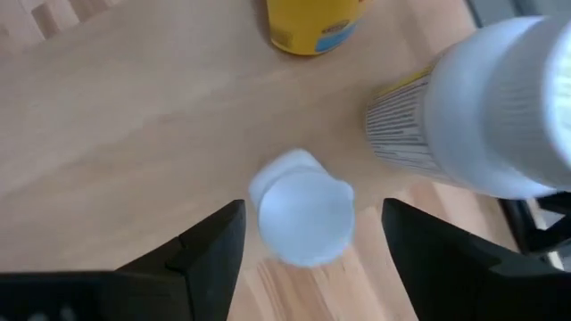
A vertical line sweeps across the photo from right to left. Which does it reach last, the larger white bottle at pixel (500, 107) or the small white-capped bottle at pixel (303, 214)?
the small white-capped bottle
Put a dot at the midpoint of the small white-capped bottle at pixel (303, 214) and the larger white bottle at pixel (500, 107): is the small white-capped bottle at pixel (303, 214) to the dot's right or left?
left
